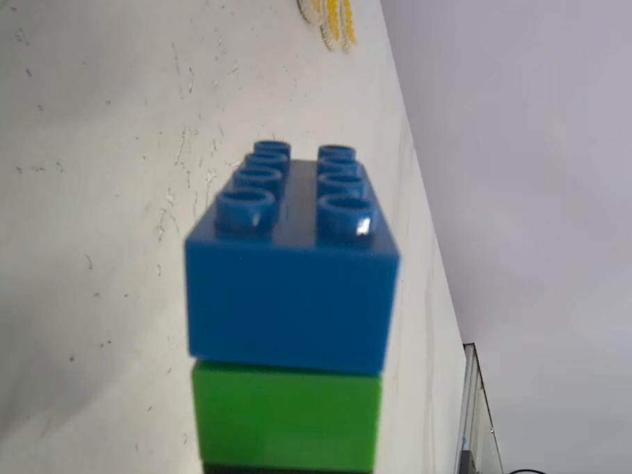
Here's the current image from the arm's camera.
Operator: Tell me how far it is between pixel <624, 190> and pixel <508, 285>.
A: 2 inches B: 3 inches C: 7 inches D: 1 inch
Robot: C
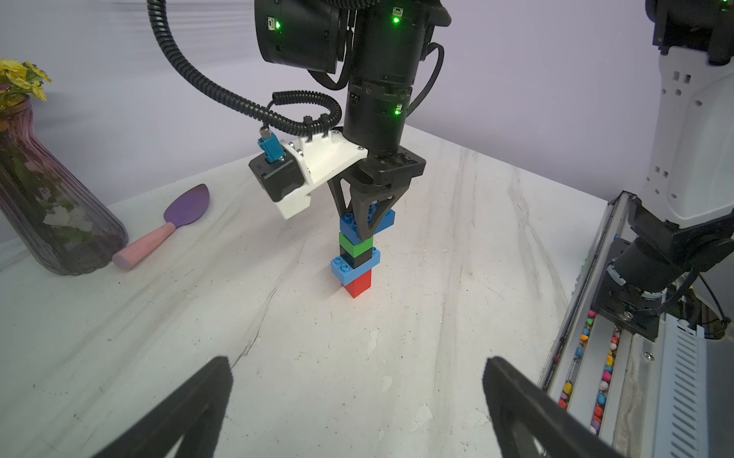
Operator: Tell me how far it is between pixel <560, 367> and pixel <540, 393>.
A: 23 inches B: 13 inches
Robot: B
